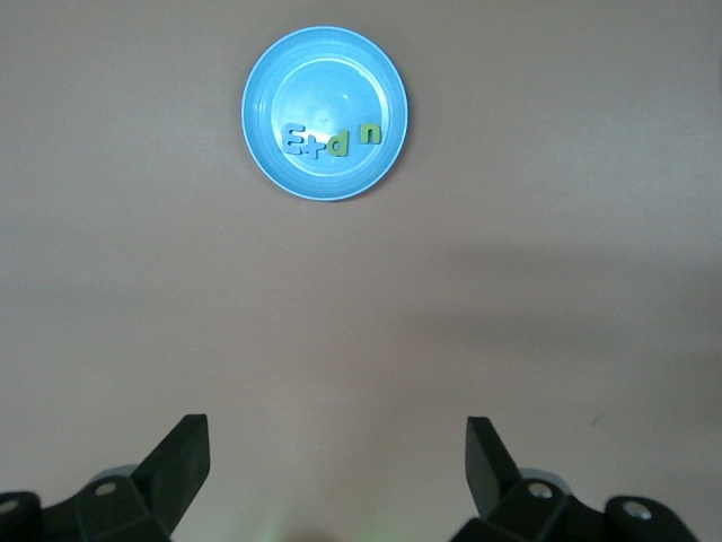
### Which one is closer to the lens, pixel [266, 512] or pixel [486, 67], in this image? Answer in JSON.
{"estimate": "pixel [486, 67]"}

### Say the depth of pixel [519, 433]. (in cm) Roughly is fine. Answer in JSON.
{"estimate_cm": 61}

### Measure pixel [455, 198] to pixel [266, 512], straight line. (in cm) Roughly is fine. Answer in JSON.
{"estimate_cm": 53}

### What is the depth value of pixel [668, 183]? (in cm) Roughly is fine. Answer in JSON.
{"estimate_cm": 54}

### Compute the depth of pixel [337, 291] in camera coordinates. (in cm) Roughly is fine. Answer in JSON.
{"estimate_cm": 59}

### Estimate the distance between the camera and pixel [455, 198]. (in cm) Roughly is fine. Answer in JSON.
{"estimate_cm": 56}

